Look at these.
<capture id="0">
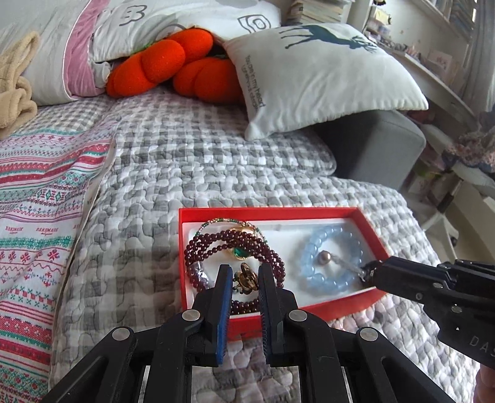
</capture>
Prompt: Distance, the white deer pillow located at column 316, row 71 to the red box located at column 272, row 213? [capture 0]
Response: ~323 millimetres

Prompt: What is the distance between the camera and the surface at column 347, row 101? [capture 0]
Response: ~361 millimetres

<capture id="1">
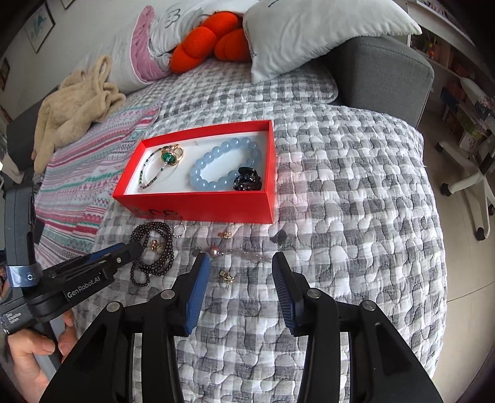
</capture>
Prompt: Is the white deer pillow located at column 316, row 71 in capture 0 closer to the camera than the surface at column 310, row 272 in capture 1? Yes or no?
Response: No

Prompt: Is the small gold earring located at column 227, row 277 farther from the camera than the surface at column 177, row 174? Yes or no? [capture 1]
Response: No

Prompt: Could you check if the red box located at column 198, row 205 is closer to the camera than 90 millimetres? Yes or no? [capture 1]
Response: No

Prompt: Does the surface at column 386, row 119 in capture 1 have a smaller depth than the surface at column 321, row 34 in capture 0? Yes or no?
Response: Yes

